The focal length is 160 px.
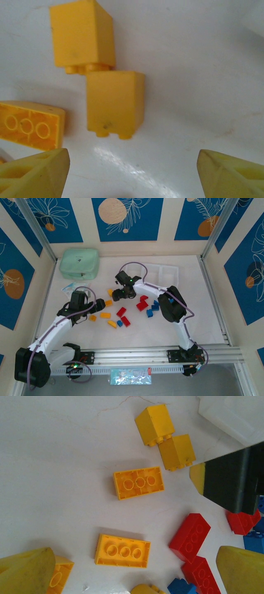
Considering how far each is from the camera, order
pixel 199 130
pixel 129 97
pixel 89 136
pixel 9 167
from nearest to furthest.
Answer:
1. pixel 9 167
2. pixel 129 97
3. pixel 199 130
4. pixel 89 136

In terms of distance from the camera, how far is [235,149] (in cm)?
11.2

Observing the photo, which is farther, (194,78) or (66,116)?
(66,116)

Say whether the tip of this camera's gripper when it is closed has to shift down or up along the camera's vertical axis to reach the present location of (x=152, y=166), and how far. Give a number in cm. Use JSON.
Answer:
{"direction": "down", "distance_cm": 1.9}

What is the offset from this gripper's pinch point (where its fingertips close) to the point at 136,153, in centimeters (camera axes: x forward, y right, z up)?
(3.6, 0.3, -1.0)

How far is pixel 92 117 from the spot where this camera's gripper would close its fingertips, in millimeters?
35

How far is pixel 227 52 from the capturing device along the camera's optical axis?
4.21 inches

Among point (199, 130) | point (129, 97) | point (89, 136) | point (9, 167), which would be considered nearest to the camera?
point (9, 167)

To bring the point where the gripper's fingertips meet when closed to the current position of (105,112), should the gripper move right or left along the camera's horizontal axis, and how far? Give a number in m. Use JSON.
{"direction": "left", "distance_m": 0.017}

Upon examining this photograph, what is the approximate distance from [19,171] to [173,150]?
0.096m

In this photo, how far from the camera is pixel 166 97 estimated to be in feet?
0.394

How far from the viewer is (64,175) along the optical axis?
0.297 ft

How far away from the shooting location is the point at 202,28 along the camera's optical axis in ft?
0.358

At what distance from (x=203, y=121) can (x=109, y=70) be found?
0.257 ft

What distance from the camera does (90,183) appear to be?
0.144 m

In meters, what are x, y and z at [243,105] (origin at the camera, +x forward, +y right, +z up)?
(0.108, 0.075, -0.005)

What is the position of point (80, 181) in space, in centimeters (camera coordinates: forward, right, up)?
(14.7, -4.6, -7.5)

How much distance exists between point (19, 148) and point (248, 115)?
0.201m

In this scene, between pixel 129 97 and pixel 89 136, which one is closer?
pixel 129 97

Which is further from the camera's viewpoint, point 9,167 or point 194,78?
point 194,78

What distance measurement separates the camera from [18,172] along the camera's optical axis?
0.072 m

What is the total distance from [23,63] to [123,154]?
124 millimetres

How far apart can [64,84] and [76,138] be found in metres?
0.048

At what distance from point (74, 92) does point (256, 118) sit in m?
0.137

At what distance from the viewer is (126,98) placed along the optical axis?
0.095 meters

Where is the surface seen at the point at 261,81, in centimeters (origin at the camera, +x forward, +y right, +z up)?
(10.4, 8.4, 1.2)

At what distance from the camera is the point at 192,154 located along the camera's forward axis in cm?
11.9
